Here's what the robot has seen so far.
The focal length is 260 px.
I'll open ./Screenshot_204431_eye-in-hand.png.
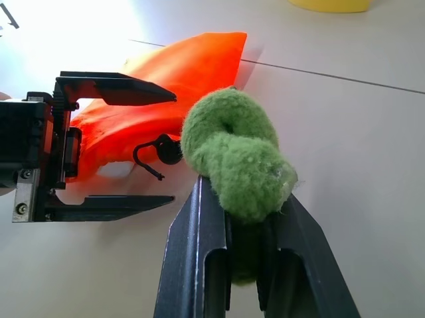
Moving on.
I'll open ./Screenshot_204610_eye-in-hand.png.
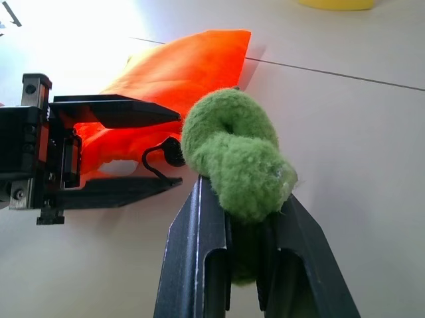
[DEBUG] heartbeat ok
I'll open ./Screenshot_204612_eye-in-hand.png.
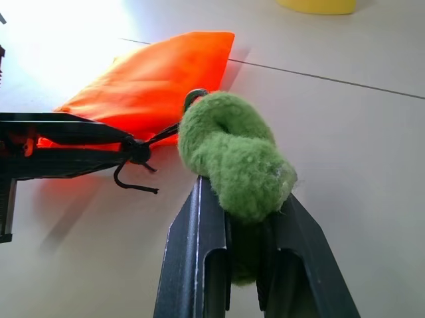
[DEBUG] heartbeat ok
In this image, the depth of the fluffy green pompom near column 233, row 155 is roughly 6.7 centimeters.
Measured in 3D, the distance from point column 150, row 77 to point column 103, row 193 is 11.5 centimeters.
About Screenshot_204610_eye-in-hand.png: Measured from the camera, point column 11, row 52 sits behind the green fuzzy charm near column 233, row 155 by 41.5 centimeters.
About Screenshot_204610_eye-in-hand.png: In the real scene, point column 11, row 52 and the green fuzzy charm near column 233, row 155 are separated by 59.3 centimeters, point to point.
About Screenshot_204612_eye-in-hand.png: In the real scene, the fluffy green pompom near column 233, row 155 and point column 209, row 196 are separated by 1.2 centimeters, point to point.
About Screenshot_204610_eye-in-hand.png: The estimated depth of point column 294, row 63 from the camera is 26.6 centimeters.
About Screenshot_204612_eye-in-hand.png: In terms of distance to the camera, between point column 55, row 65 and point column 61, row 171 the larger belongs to point column 55, row 65.
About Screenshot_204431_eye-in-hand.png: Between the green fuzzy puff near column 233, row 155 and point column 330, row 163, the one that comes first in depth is the green fuzzy puff near column 233, row 155.
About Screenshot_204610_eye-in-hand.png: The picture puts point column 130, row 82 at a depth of 25.2 centimeters.
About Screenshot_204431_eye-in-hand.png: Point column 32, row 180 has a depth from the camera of 14.4 centimeters.
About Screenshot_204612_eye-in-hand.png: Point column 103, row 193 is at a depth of 20.0 centimeters.
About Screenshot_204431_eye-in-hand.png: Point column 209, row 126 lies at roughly 8.4 centimeters from the camera.
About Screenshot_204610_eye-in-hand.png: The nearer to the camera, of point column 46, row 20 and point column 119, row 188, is point column 119, row 188.
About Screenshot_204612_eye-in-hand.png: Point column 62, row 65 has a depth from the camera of 37.5 centimeters.
